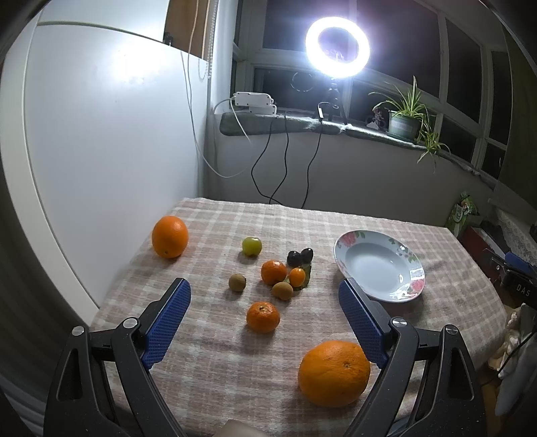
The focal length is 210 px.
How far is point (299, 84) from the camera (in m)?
1.187
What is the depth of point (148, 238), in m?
0.359
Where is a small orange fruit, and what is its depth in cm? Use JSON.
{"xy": [297, 277], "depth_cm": 28.7}
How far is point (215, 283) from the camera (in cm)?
28.5
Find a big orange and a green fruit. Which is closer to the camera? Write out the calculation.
Big orange: at (333, 372), depth ≈ 13.4 cm
Green fruit: at (252, 245), depth ≈ 33.7 cm
Depths: 13.4 < 33.7
Closer to the camera: big orange
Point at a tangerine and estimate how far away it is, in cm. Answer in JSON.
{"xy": [262, 317], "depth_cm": 21.5}
